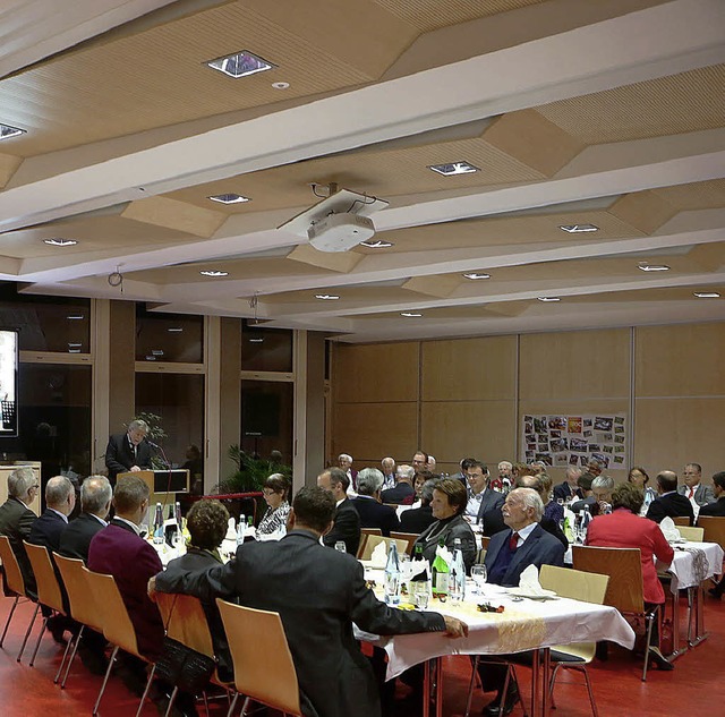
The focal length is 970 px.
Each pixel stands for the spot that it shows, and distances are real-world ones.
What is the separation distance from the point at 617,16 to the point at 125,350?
432 inches

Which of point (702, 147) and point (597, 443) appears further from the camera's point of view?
point (597, 443)

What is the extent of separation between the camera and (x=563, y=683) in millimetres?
6590

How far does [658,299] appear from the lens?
12.9m

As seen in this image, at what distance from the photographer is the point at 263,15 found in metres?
4.15

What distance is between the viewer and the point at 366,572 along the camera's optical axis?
6.14m

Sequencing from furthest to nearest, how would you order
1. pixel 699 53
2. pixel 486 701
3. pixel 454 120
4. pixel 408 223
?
pixel 408 223 → pixel 486 701 → pixel 454 120 → pixel 699 53

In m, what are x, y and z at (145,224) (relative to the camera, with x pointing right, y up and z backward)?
(-1.88, 1.16, -8.37)

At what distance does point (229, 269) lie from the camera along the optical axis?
10.9 meters

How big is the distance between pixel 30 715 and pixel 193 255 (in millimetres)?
4625

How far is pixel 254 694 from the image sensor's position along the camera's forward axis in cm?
439

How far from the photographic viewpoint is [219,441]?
49.9 ft

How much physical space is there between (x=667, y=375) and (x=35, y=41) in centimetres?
1166

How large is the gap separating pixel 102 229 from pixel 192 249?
82cm

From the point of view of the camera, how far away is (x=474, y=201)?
22.9 ft

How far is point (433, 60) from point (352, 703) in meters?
2.93

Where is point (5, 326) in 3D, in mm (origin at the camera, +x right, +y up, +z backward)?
(-4640, 412, -12539)

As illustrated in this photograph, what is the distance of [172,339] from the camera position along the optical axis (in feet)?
48.3

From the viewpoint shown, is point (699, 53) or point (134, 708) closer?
point (699, 53)

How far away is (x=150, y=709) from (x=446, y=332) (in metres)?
10.9

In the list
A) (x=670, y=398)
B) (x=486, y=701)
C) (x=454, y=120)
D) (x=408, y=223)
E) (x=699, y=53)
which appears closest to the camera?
(x=699, y=53)

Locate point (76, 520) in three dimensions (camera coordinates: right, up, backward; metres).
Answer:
(-1.97, -1.11, -6.64)

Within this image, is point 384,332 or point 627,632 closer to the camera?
point 627,632
